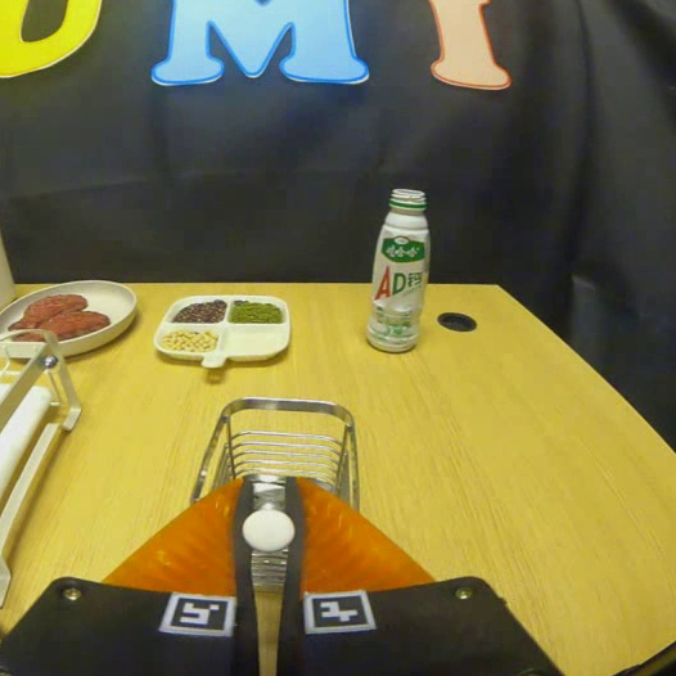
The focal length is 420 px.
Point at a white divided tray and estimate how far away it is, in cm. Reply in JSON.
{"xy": [246, 342], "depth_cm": 48.5}
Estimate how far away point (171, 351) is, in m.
0.455
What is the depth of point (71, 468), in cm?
29.6
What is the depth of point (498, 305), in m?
0.621
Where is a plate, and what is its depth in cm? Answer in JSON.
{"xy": [108, 297], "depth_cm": 59.2}
